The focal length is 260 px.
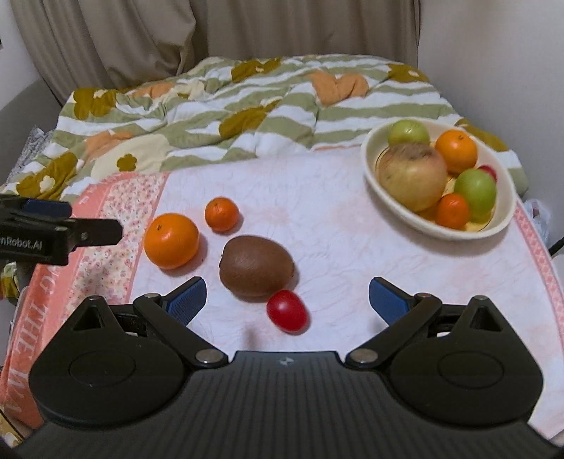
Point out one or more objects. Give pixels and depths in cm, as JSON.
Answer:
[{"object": "brown kiwi", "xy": [257, 270], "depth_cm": 20.5}, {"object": "rumpled floral quilt", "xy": [229, 113], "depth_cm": 77.9}, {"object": "cream oval bowl", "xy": [373, 184], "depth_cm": 24.9}, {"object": "small red tomato", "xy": [287, 311], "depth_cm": 19.3}, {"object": "small mandarin", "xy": [221, 214], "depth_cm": 26.0}]

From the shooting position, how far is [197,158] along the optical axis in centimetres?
66.2

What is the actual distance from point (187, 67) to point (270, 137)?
91.5 centimetres

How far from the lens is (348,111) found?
0.748 meters

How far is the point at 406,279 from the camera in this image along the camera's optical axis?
0.217 meters

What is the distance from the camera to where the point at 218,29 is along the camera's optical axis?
1047 millimetres

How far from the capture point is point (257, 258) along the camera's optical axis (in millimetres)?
208

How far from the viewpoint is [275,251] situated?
0.214 m

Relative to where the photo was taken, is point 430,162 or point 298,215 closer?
point 430,162

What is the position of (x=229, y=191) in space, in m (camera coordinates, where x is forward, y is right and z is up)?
(0.312, -0.067, 0.031)

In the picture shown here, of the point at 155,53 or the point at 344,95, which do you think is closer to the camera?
the point at 344,95

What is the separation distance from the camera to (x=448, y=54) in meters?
0.794

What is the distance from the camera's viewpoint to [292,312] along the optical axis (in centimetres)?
19.2

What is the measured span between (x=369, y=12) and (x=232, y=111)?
953 millimetres

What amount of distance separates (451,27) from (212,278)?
1195 mm

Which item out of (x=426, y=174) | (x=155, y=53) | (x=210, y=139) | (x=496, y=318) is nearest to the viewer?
(x=496, y=318)

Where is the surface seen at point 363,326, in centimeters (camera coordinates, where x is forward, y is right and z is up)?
(19.8, 6.5, -9.0)

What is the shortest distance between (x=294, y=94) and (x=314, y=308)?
0.685 meters
